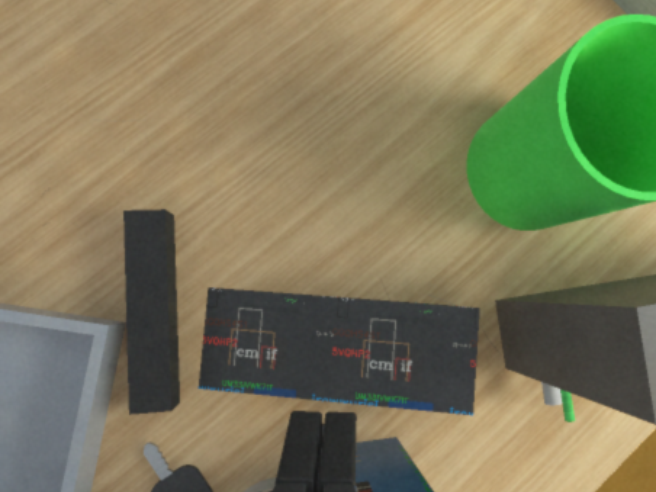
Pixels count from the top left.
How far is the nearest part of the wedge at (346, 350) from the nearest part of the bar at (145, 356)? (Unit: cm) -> 1
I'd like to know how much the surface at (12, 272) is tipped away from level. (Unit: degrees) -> 0
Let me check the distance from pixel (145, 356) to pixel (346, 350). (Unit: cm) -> 10
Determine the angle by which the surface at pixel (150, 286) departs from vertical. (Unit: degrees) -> 90
